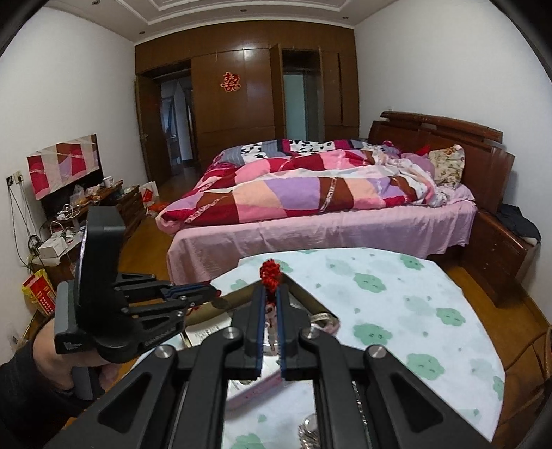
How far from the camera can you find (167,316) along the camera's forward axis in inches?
6.16

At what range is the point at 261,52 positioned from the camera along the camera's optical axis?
253.5 cm

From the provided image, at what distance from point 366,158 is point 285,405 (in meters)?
1.552

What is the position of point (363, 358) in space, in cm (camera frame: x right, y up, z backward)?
(3.2, -4.7, -6.2)

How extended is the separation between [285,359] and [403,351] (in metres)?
0.301

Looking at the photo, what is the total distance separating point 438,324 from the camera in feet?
0.879

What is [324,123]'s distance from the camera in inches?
122.17

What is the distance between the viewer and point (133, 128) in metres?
2.477

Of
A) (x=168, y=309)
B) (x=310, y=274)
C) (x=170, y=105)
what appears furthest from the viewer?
(x=170, y=105)

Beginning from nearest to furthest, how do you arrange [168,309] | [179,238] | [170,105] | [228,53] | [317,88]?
[168,309] → [179,238] → [228,53] → [317,88] → [170,105]

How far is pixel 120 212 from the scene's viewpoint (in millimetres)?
1677

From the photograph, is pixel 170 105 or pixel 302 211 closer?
pixel 302 211

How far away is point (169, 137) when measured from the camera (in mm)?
3868

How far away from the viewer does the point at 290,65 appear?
3.093 metres

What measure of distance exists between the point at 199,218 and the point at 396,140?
2.264 metres

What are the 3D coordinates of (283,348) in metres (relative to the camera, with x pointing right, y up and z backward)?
(0.003, -0.046, -0.070)

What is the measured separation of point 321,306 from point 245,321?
0.814 ft

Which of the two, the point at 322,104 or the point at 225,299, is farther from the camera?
the point at 322,104

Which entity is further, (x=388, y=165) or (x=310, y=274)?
(x=388, y=165)

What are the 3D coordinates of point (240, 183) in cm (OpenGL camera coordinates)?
(-19.0, 22.0, -113.4)

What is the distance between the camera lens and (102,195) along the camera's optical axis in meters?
1.340

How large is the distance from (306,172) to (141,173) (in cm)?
277.3

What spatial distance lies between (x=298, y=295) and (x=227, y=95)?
328.6cm
